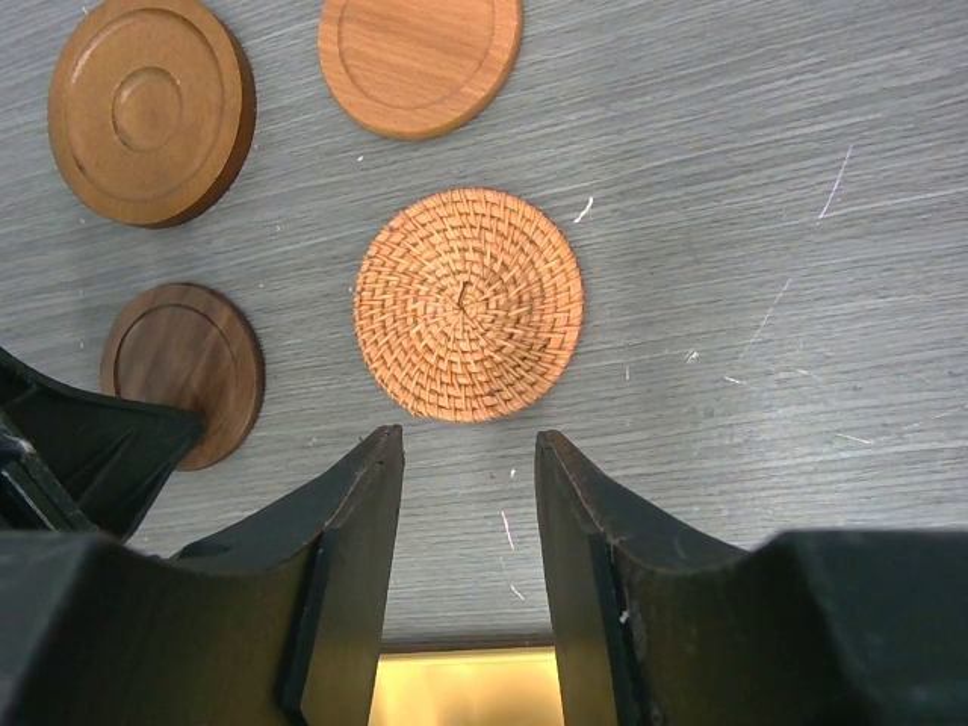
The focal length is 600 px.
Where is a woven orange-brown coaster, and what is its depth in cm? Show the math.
Location: (469, 298)
Endpoints: (468, 189), (468, 421)
Apparent span = 421 − 189 = 232 px
Actual span ≈ 9.6 cm
Distance = focal length × actual span / apparent span = 600 × 9.6 / 232 = 24.8 cm
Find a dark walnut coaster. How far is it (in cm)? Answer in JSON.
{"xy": [183, 348], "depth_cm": 28.1}
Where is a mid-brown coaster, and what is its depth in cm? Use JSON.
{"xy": [153, 86], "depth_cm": 27.9}
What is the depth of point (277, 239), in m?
0.274
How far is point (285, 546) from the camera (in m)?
0.074
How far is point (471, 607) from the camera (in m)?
0.257
